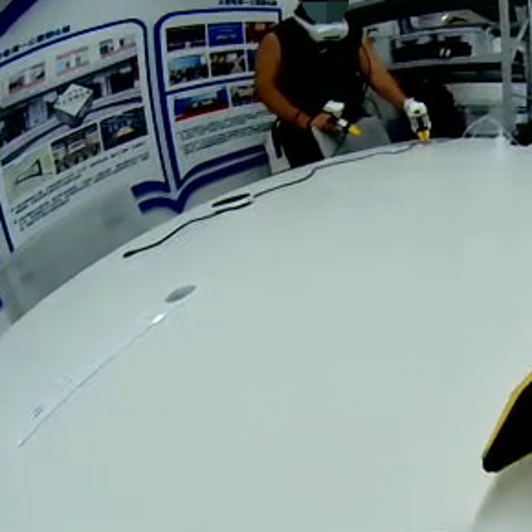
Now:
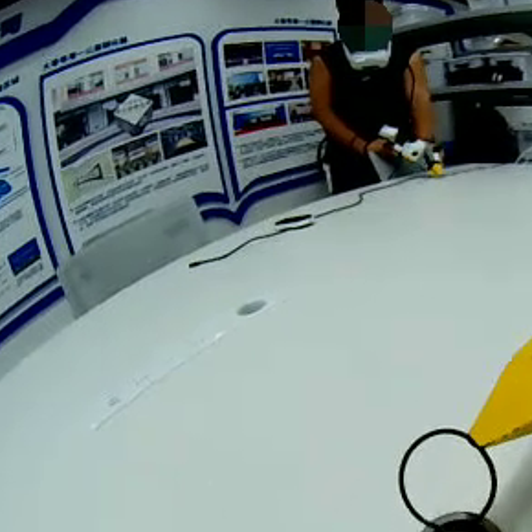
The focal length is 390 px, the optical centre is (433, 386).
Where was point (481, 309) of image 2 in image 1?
[436, 279]
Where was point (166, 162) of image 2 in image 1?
[105, 153]
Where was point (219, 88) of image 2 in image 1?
[160, 74]
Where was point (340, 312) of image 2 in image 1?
[276, 292]
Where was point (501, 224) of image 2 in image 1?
[452, 193]
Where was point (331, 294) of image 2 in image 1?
[267, 273]
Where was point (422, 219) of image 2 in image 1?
[367, 191]
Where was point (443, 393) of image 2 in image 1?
[398, 379]
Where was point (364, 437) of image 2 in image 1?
[305, 439]
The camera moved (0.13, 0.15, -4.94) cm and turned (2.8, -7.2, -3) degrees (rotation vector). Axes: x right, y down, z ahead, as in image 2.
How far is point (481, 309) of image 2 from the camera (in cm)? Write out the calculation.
Match in image 1: (436, 279)
Lens distortion: small
Corrected for the turn = (436, 279) rotated by (-2.8, 7.2, 3) degrees = (490, 300)
Disparity in x = 490 − 481 = 9 px, too small to triangulate
Depth by eye ≈ 38.8 cm
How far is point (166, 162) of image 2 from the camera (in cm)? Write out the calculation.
Match in image 1: (105, 153)
Lens distortion: too large to triangulate
Depth by eye ≈ 140.2 cm
